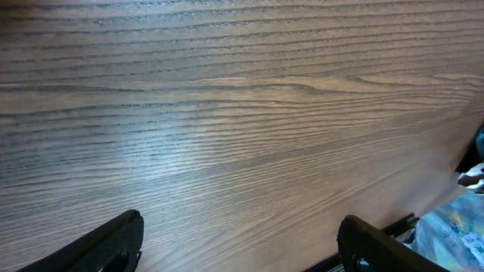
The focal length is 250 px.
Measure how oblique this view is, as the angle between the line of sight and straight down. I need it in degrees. 44
